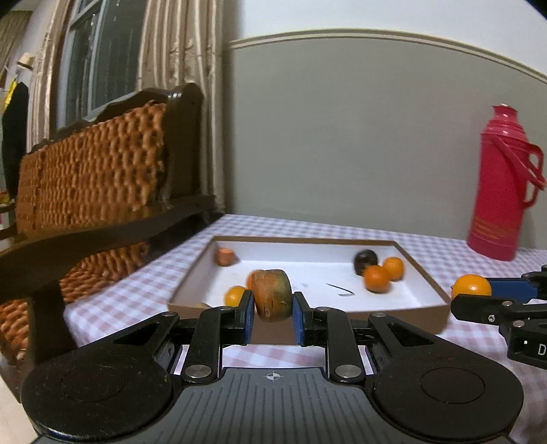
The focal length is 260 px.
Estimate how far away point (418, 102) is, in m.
0.528
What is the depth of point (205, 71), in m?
0.636
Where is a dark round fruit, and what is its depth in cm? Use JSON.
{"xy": [365, 258], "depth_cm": 38.9}
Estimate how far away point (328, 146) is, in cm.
65.4
